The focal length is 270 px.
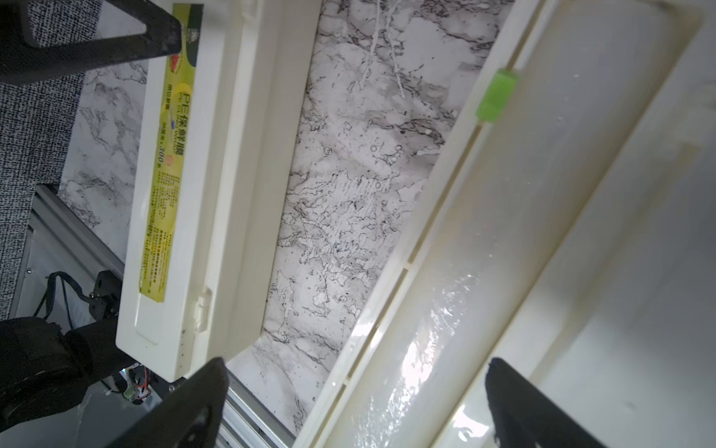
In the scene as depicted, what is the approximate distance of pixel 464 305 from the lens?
0.145 metres

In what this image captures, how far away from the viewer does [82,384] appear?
11.14 inches

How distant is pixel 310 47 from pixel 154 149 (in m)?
0.158

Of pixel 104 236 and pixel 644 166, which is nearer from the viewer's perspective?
pixel 644 166

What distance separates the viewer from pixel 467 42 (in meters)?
0.212

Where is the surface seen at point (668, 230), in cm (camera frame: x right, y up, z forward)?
(13.3, -0.2, 11.4)

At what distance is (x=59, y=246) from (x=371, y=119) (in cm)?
53.0

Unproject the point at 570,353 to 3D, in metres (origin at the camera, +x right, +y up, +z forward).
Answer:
(0.101, -0.057, 0.127)

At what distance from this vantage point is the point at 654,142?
11.7cm

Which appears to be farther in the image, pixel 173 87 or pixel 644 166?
pixel 173 87

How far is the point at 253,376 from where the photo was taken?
0.297 metres

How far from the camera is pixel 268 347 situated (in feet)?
0.947

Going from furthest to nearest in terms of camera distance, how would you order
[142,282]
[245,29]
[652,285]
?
[142,282] > [245,29] > [652,285]

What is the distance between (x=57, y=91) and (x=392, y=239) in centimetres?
55.4

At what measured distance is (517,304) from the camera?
5.39 inches

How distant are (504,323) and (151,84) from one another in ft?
0.944

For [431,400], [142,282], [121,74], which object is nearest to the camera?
[431,400]

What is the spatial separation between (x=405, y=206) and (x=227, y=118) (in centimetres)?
14.9

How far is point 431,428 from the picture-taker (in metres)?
0.155

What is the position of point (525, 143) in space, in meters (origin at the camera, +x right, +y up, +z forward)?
(0.083, 0.037, 0.133)

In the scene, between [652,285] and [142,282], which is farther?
[142,282]

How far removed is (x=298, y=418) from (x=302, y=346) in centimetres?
7.3

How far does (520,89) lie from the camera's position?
133 mm
